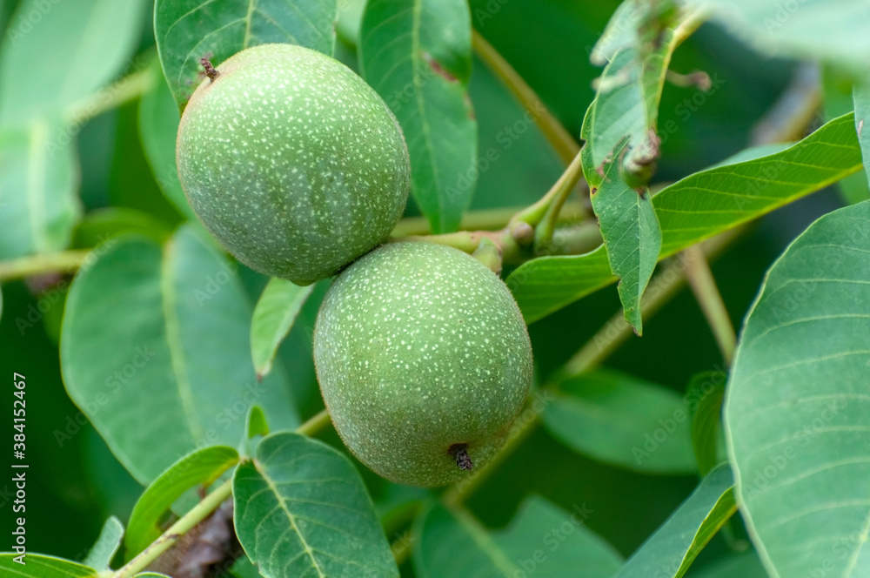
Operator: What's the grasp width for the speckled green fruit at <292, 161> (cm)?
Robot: Probably around 4.1 cm.
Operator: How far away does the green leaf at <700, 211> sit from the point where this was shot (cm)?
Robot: Its depth is about 22.8 cm.
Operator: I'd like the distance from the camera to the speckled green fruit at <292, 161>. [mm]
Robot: It's 213 mm away.
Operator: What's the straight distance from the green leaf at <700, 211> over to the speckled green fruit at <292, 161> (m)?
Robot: 0.075 m
